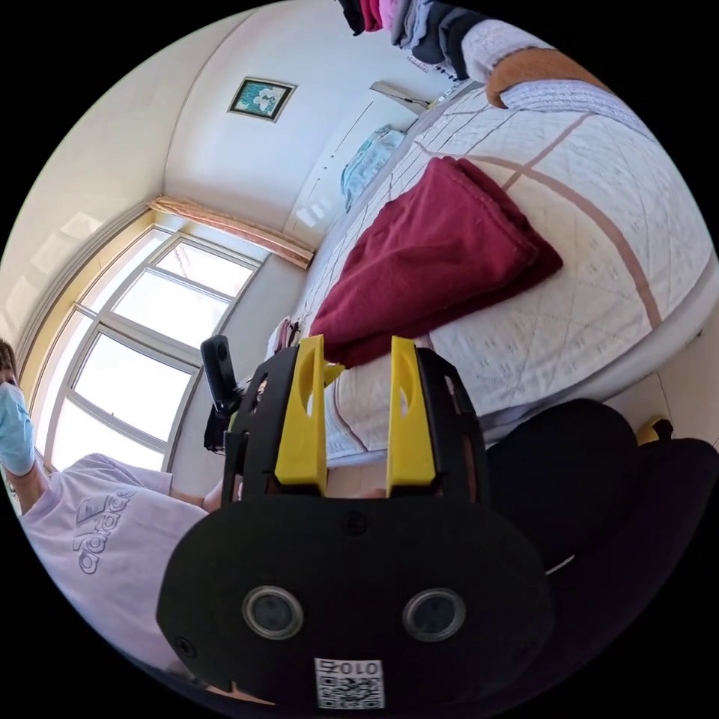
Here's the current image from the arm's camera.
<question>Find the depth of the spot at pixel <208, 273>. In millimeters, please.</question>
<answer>2051mm</answer>
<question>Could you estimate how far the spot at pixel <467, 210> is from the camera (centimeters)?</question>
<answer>16.0cm</answer>
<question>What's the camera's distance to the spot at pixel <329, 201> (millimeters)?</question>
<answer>2001mm</answer>
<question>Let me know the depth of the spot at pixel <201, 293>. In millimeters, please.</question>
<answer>1905mm</answer>
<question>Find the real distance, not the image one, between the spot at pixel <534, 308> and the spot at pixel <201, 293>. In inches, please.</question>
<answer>109.0in</answer>
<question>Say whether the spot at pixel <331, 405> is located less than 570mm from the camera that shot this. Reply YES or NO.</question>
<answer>YES</answer>
